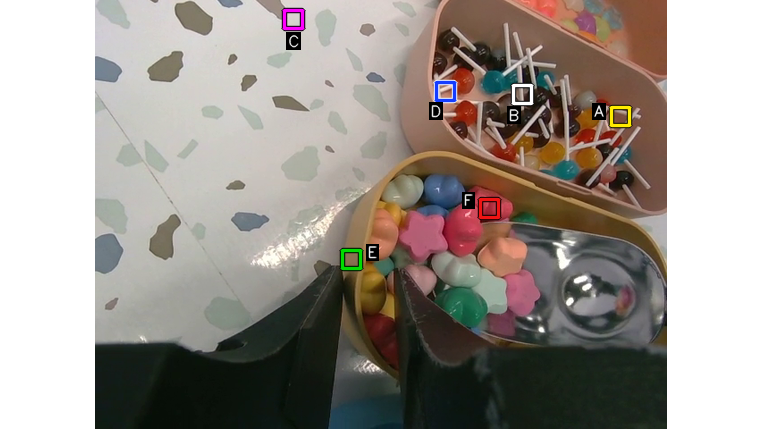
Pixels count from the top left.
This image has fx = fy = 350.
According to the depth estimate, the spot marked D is 20.9 cm from the camera.
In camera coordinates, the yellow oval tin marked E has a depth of 14.6 cm.
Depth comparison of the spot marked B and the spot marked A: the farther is the spot marked A.
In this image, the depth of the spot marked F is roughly 17.9 cm.
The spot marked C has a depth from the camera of 19.1 cm.
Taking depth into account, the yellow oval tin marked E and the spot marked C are 14.0 cm apart.
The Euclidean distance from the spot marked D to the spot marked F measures 7.9 cm.
